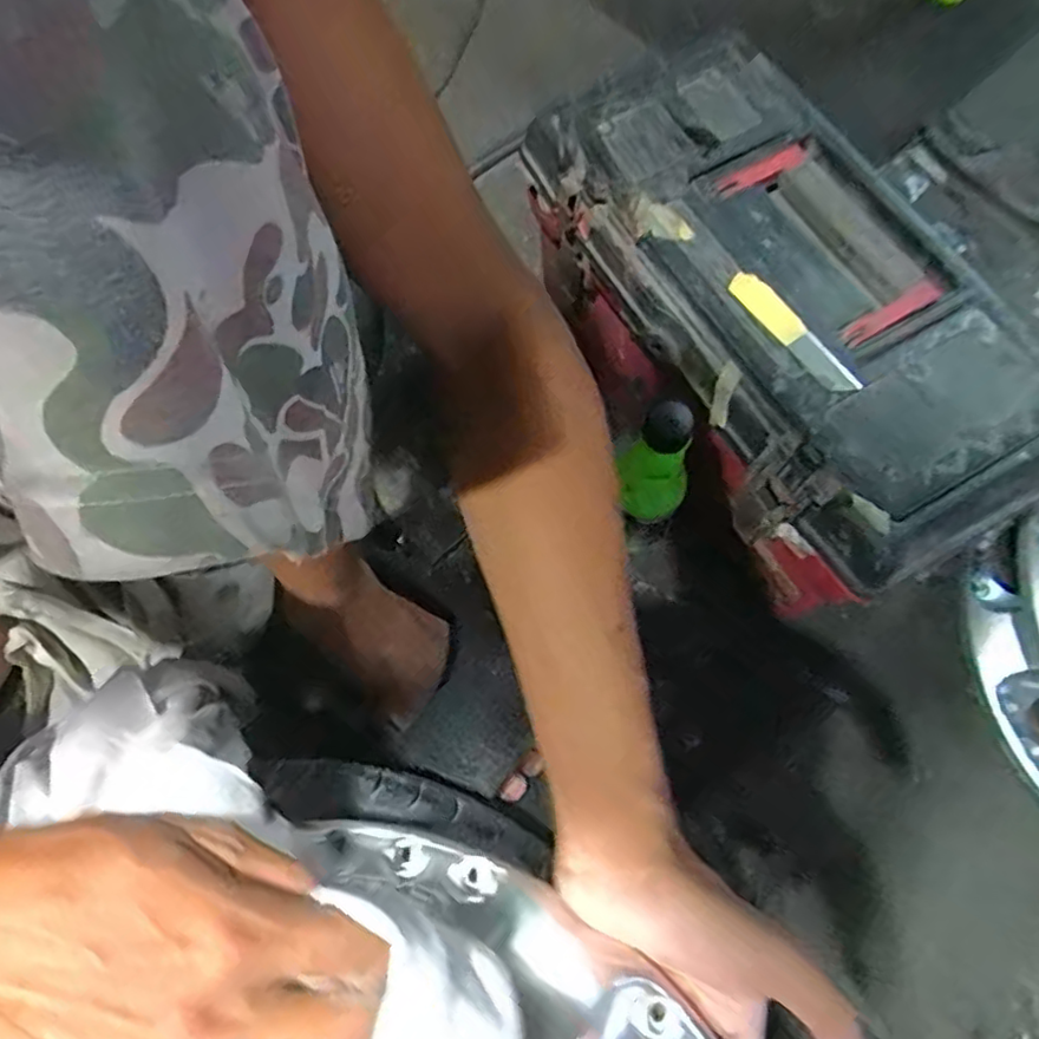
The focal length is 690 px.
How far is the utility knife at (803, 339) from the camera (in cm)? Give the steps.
Opposite edges: (734, 275), (851, 392)
Physical size parallel to the image plane ≈ 10.3 cm
Apparent size = √((851 - 734)² + (392 - 275)²) = 165 px
Depth = focal length · physical size / apparent size = 690 · 10.3 / 165 = 43.1 cm
